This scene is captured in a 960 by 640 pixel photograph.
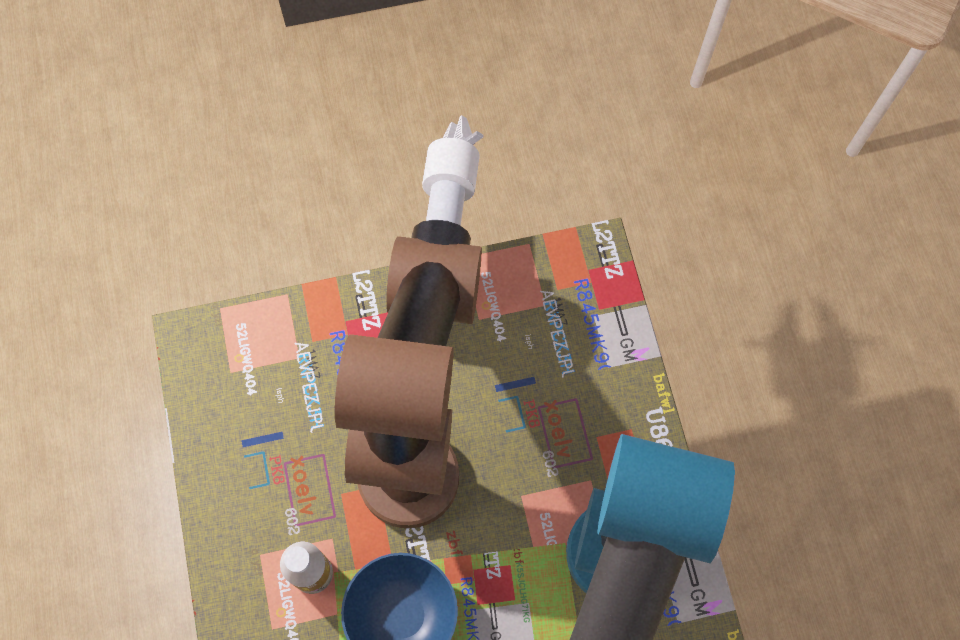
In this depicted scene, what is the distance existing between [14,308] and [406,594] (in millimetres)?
1351

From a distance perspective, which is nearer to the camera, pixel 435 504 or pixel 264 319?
pixel 435 504

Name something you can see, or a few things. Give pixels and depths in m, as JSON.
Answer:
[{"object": "bottle", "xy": [306, 567], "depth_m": 1.384}]

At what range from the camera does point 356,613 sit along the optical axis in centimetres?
147.4

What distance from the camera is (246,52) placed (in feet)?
8.687

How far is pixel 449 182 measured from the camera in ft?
5.131

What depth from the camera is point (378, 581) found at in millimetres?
1494

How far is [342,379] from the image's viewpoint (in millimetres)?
1194

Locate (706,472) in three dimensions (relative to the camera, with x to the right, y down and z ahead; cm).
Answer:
(21.4, 14.4, 108.9)

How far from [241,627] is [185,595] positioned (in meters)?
0.812

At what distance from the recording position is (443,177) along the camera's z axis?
5.134 feet

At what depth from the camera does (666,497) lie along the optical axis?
1074mm

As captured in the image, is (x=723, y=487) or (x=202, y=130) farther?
(x=202, y=130)

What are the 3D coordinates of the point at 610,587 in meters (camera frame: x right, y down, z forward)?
(0.128, 0.262, 1.125)

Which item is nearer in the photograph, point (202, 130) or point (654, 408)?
point (654, 408)

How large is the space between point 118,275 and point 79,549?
58.2 cm

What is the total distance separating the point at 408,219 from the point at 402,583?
1156mm

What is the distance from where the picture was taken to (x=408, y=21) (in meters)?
2.676
